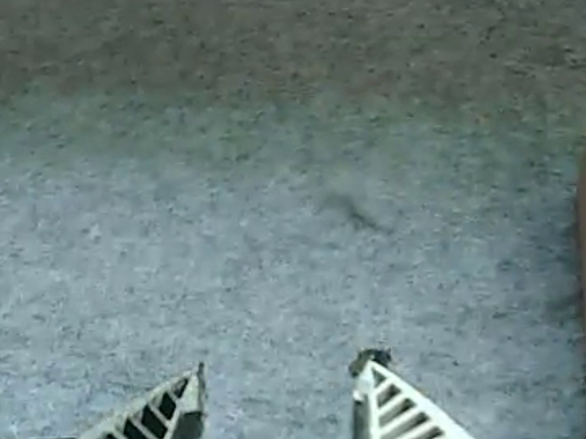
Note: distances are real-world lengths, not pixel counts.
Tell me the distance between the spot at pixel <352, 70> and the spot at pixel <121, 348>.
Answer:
I'd say 20.4 centimetres.
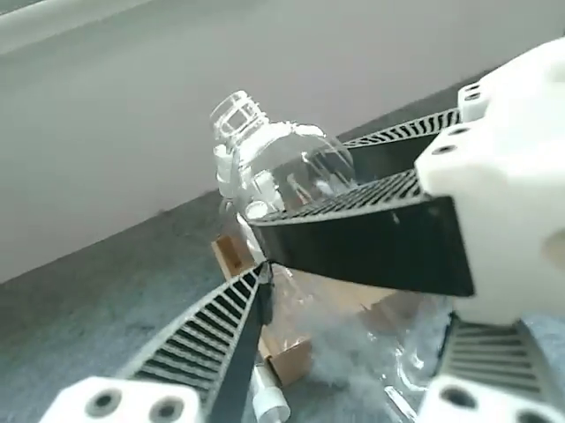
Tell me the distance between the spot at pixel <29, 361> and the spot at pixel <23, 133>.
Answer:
I'd say 23.9 centimetres.
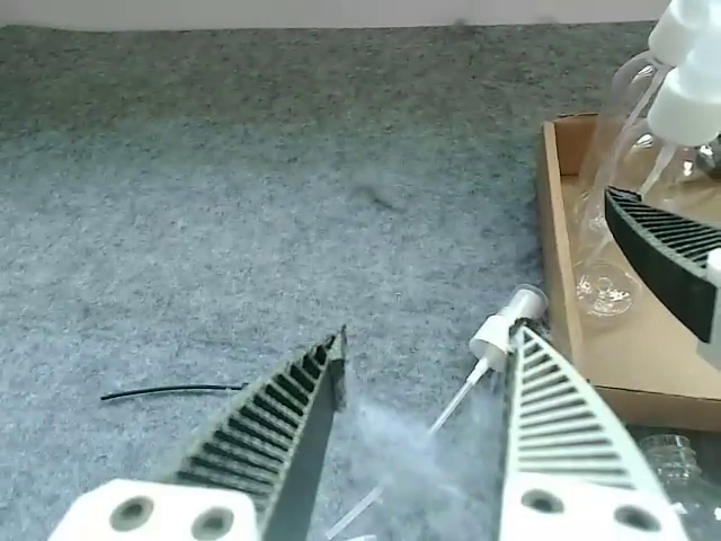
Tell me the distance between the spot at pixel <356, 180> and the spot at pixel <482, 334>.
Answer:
I'd say 13.9 centimetres.
